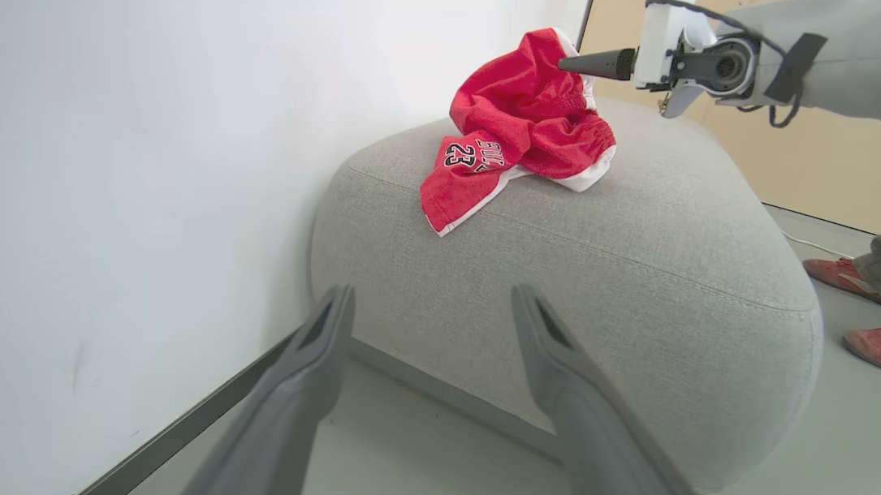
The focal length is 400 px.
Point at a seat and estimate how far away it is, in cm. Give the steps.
Pixel: (636, 226)
Opposite edges: (331, 182), (822, 351)
Span in the image = √((822 - 331)² + (351 - 182)²) = 519 px
Real span ≈ 52.4 cm
Depth = focal length × real span / span in the image = 400 × 52.4 / 519 = 40.4 cm
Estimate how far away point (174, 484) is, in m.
0.45
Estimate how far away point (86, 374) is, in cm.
35.5
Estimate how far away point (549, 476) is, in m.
0.52
